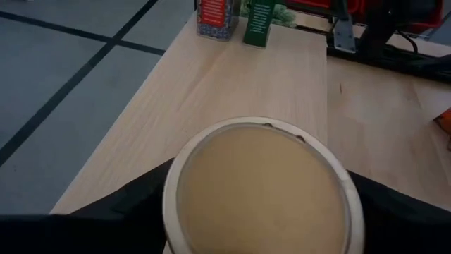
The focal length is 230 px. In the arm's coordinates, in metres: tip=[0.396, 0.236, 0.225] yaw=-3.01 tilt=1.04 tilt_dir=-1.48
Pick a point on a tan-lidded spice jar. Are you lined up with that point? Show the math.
Tan-lidded spice jar: pixel (260, 187)
Where the gripper would land if it went straight down: (248, 169)
Error right in the picture: about 0.000 m
Error up in the picture: about -0.019 m
Picture right, in the arm's axes = (cos(yaw), sin(yaw)) = (cos(-3.01), sin(-3.01)) = (-0.991, -0.131)
Picture up, in the arm's axes = (-sin(yaw), cos(yaw)) = (0.131, -0.991)
Move = error right * picture right + error up * picture up = 0.000 * (-0.991, -0.131) + (-0.019) * (0.131, -0.991) = (-0.002, 0.019) m
New position = tip + move = (0.396, 0.236) + (-0.002, 0.019) = (0.394, 0.255) m
Distance to move = sqrt((-0.002)^2 + 0.019^2) = 0.019 m
Lined up (within 0.02 m)? 0.019 < 0.02, so yes
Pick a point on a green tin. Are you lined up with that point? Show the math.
Green tin: pixel (259, 20)
Where the gripper would land if it went straight down: (248, 169)
Error right in the picture: about 0.031 m
Error up in the picture: about 0.222 m
Picture right, in the arm's axes = (cos(yaw), sin(yaw)) = (cos(-3.01), sin(-3.01)) = (-0.991, -0.131)
Picture up, in the arm's axes = (-sin(yaw), cos(yaw)) = (0.131, -0.991)
Move = error right * picture right + error up * picture up = 0.031 * (-0.991, -0.131) + 0.222 * (0.131, -0.991) = (-0.002, -0.224) m
New position = tip + move = (0.396, 0.236) + (-0.002, -0.224) = (0.394, 0.012) m
Distance to move = sqrt((-0.002)^2 + (-0.224)^2) = 0.224 m
Lined up (within 0.02 m)? 0.224 >= 0.02, so no
